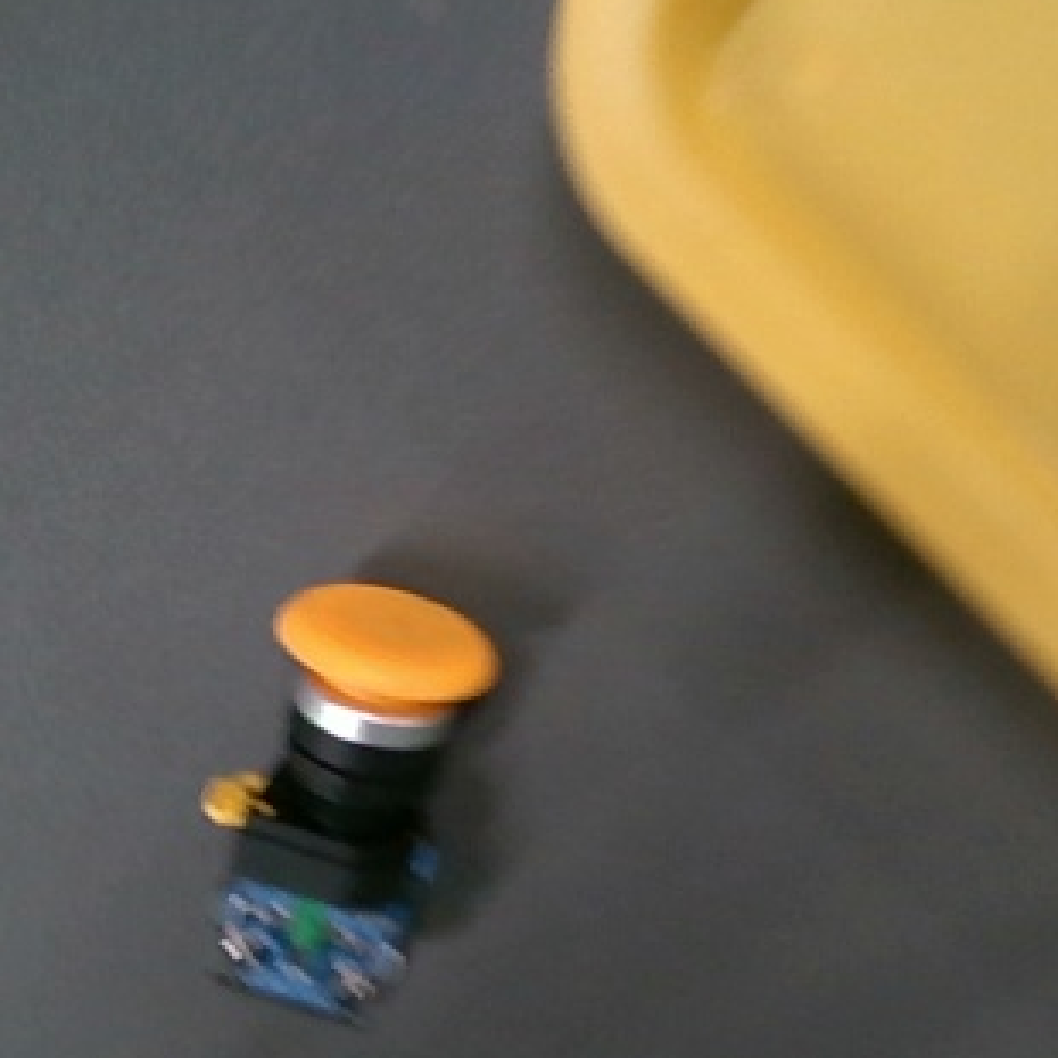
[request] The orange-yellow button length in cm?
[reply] 3.7cm
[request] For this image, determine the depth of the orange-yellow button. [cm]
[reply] 22.6cm
